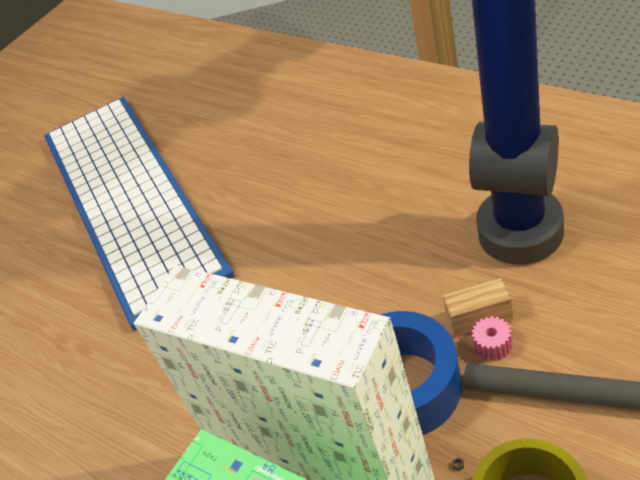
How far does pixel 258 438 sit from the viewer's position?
667mm

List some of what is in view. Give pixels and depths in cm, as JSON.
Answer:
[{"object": "block", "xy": [477, 306], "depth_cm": 82.8}, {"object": "keyboard", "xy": [131, 205], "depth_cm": 108.9}]

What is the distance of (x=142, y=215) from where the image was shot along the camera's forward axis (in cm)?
106.6

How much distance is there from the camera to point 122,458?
847mm

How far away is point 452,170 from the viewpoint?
1.019 m

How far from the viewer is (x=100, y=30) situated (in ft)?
4.744

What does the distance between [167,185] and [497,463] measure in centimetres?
57.7

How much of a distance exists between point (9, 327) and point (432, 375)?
1.731 ft

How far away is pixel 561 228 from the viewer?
886 millimetres

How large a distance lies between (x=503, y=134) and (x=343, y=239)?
0.257 metres

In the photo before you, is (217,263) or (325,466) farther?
(217,263)

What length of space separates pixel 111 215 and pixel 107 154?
0.131m

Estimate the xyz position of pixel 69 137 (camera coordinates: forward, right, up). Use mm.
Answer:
(1220, -360, 147)

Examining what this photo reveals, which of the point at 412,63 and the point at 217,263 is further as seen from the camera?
the point at 412,63

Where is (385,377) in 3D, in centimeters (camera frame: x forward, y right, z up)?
(57.1, 4.4, -9.2)

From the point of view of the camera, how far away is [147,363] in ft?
3.029

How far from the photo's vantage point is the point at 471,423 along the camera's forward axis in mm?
786

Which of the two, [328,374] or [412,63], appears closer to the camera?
[328,374]
